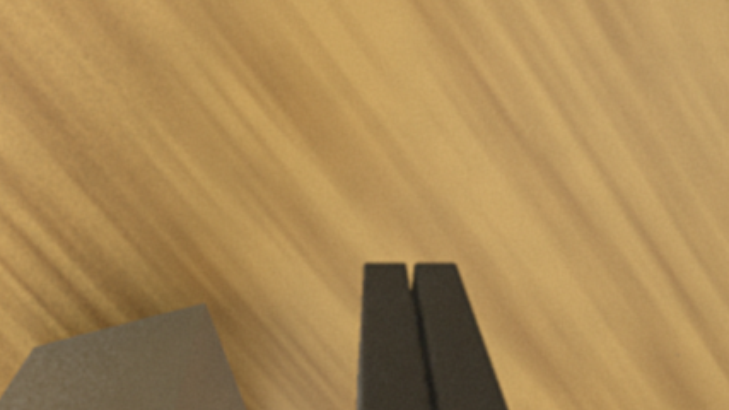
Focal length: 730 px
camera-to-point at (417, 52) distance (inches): 6.8
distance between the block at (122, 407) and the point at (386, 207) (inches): 3.1
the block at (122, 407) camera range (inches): 6.2
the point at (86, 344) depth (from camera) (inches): 7.4
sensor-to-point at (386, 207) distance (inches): 7.4
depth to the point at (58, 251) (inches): 7.3
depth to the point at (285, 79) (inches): 6.8
